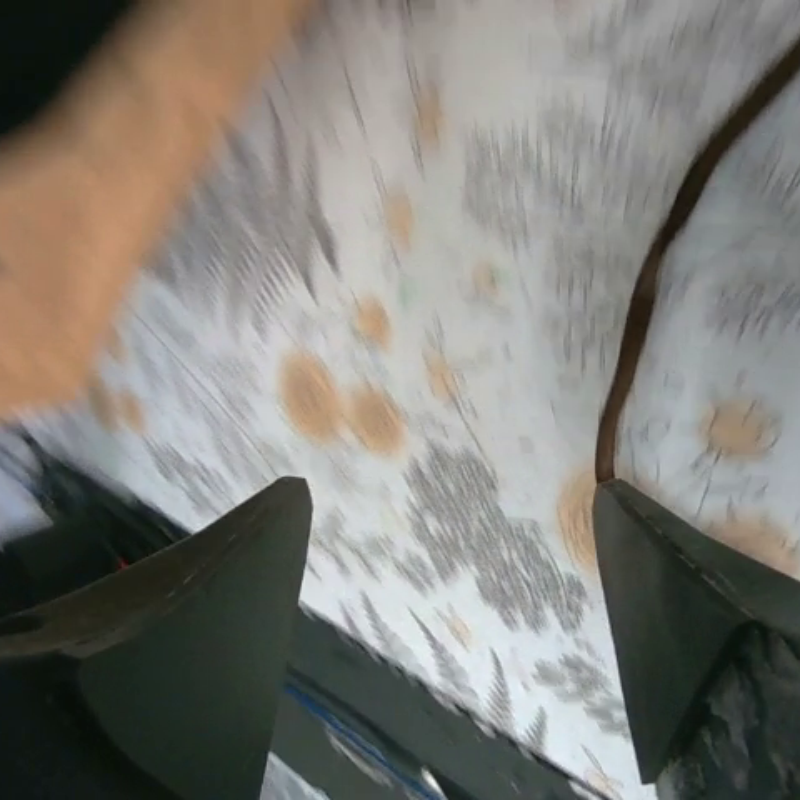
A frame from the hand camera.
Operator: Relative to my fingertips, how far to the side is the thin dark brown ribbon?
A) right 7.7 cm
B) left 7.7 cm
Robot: A) right 7.7 cm
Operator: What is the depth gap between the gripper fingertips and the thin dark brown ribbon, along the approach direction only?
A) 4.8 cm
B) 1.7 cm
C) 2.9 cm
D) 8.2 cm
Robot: D) 8.2 cm
